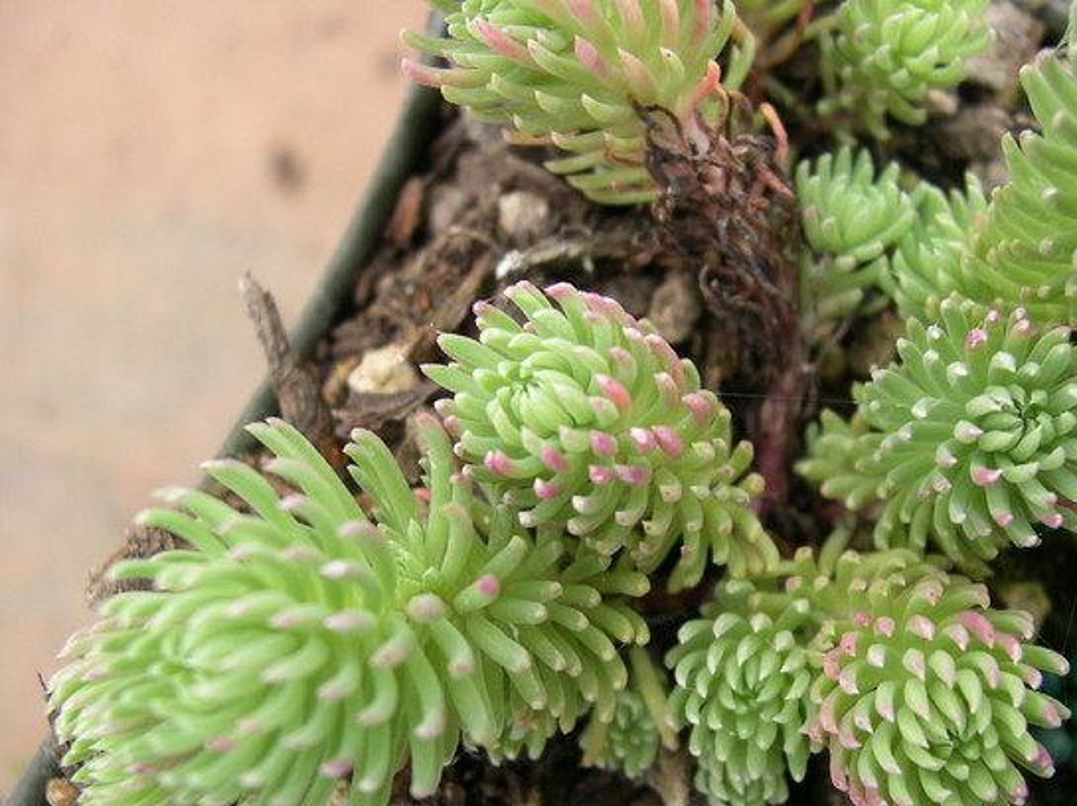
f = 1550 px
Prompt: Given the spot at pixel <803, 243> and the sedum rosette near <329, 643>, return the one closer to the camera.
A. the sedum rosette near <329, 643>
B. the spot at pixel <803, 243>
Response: A

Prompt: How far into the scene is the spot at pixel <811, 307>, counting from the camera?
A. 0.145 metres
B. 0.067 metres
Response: A

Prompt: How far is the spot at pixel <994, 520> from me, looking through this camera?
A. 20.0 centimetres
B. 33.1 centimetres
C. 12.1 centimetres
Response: C

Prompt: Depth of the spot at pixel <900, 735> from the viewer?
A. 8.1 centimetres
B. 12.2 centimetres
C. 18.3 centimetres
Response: B

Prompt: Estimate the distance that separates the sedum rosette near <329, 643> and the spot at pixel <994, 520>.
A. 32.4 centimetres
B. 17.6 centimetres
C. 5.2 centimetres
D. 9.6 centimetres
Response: C

